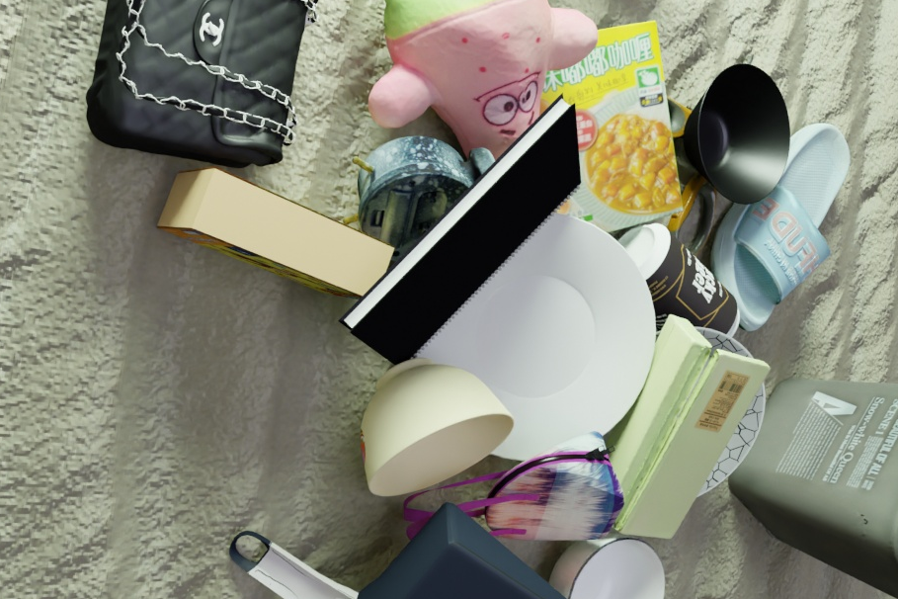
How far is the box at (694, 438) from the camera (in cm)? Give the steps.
Opposite edges: (720, 349), (621, 535)
Actual span across the view ≈ 18.5 cm
Span in pixels = √((720 - 621)² + (535 - 349)²) = 211 px
Focal length ≈ 910 px
Depth = focal length × actual span / span in pixels = 910 × 18.5 / 211 = 79.8 cm
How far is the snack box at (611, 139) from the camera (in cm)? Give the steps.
Opposite edges: (598, 31), (629, 228)
Actual span across the view ≈ 17.1 cm
Span in pixels = √((629 - 598)² + (228 - 31)²) = 199 px
Depth = focal length × actual span / span in pixels = 910 × 17.1 / 199 = 78.2 cm
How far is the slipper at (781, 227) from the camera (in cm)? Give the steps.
Opposite edges: (849, 149), (728, 291)
Actual span across the view ≈ 18.7 cm
Span in pixels = √((849 - 728)² + (291 - 149)²) = 187 px
Depth = focal length × actual span / span in pixels = 910 × 18.7 / 187 = 91.0 cm
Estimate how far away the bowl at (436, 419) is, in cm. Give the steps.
Opposite edges: (361, 425), (513, 425)
Actual span across the view ≈ 11.5 cm
Span in pixels = 513 - 361 = 152 px
Depth = focal length × actual span / span in pixels = 910 × 11.5 / 152 = 68.8 cm
